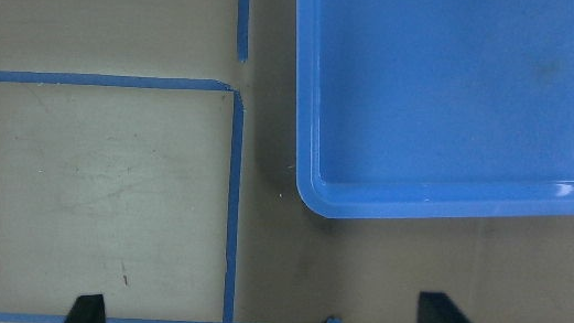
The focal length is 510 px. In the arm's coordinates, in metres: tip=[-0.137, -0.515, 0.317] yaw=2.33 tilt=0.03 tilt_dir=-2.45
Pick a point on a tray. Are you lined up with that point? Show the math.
Tray: pixel (435, 13)
Where the gripper would land: (239, 147)
Error right in the picture ≈ 0.181 m
Error up in the picture ≈ 0.119 m
Picture right, in the arm's axes = (cos(yaw), sin(yaw)) = (cos(2.33), sin(2.33)) = (-0.688, 0.725)
Picture up, in the arm's axes = (-sin(yaw), cos(yaw)) = (-0.725, -0.688)
Move = error right · picture right + error up · picture up = 0.181 · (-0.688, 0.725) + 0.119 · (-0.725, -0.688) = (-0.211, 0.049) m
Goal = tip + move = (-0.137, -0.515) + (-0.211, 0.049) = (-0.348, -0.466) m
Length of the move = √((-0.211)² + 0.049²) = 0.217 m
Lined up (within 0.02 m)? 0.217 ≥ 0.02, so no
